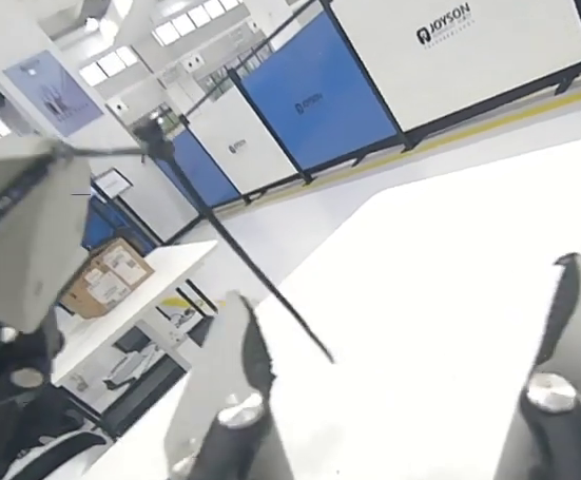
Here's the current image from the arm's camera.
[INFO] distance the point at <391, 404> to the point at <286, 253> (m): 2.72
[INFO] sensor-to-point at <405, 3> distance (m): 2.57
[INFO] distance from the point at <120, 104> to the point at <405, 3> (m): 4.37
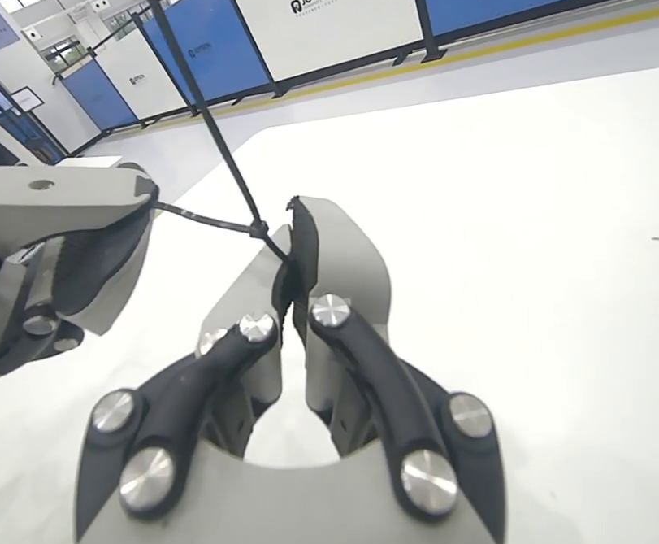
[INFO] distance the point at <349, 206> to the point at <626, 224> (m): 0.21
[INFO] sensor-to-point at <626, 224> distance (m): 0.24
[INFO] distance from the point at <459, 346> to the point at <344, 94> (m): 2.39
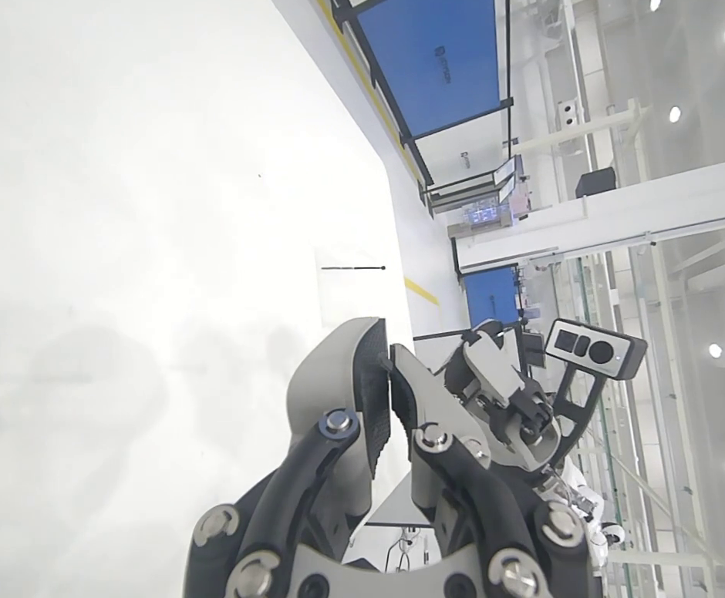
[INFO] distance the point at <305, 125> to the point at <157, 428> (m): 0.36
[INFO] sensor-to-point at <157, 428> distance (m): 0.19
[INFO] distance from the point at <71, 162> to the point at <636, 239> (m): 4.37
